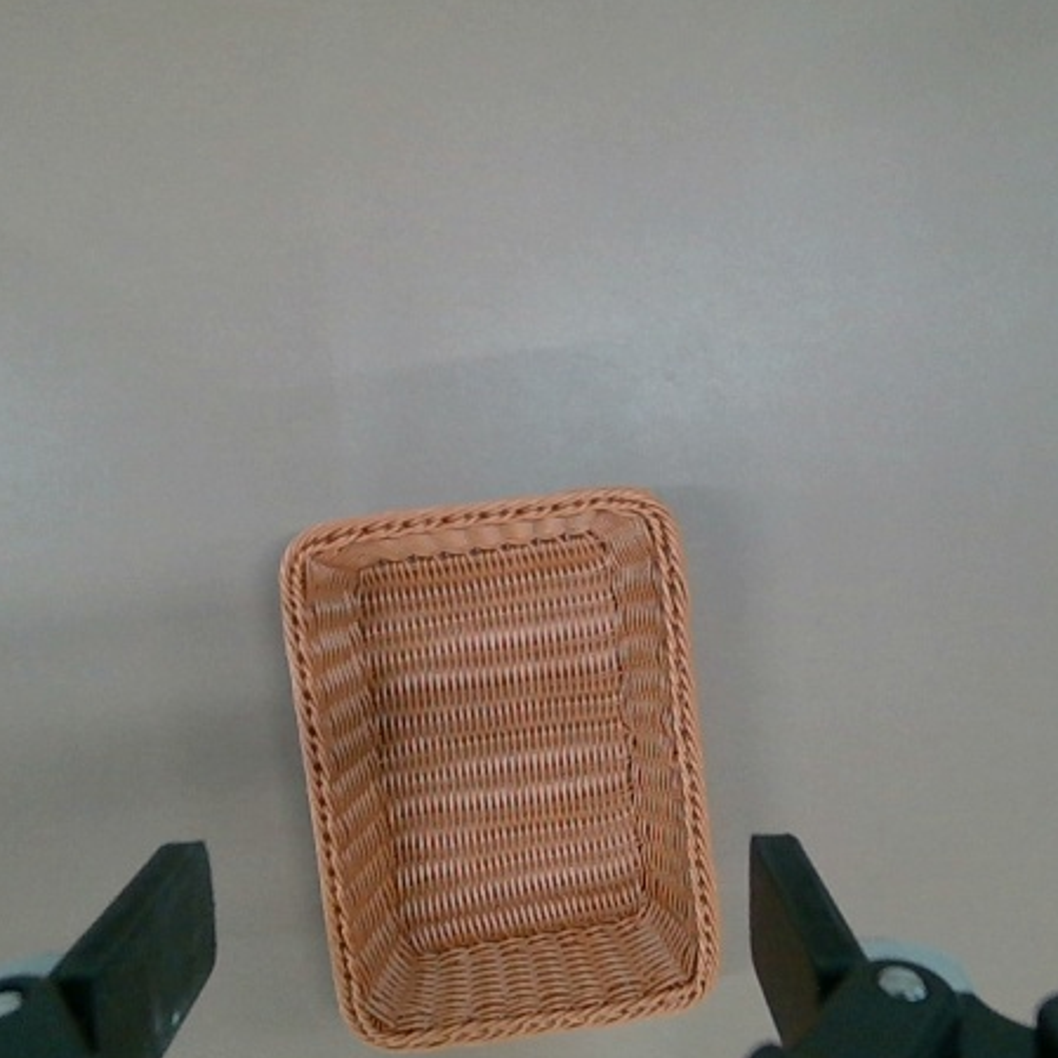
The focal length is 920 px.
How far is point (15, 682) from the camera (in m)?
0.608
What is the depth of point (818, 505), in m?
0.616
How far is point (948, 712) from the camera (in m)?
0.631
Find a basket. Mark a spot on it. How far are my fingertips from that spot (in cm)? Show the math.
Where the fingertips would meet: at (482, 854), depth ≈ 16.4 cm
Basket: at (493, 682), depth ≈ 61.3 cm
Forward = object depth − fingertip depth = 61.3 − 16.4 = 44.9 cm
Right of the fingertips ≈ -2.2 cm
Down from the fingertips ≈ 4.8 cm
Distance = √(forward² + right² + down²) = √(44.9² + (-2.2)² + 4.8²) = 45.2 cm
